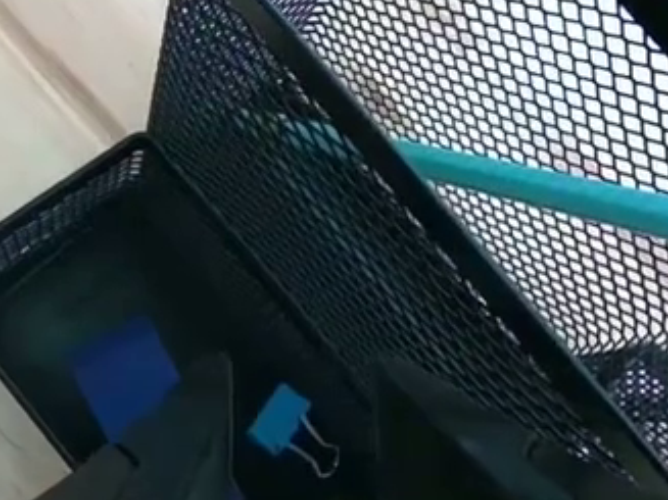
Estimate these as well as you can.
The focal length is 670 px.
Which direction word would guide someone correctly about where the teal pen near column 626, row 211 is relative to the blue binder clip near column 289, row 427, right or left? right
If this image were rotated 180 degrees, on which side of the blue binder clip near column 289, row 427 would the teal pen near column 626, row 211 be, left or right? left
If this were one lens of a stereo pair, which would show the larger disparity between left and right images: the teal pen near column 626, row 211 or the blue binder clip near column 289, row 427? the teal pen
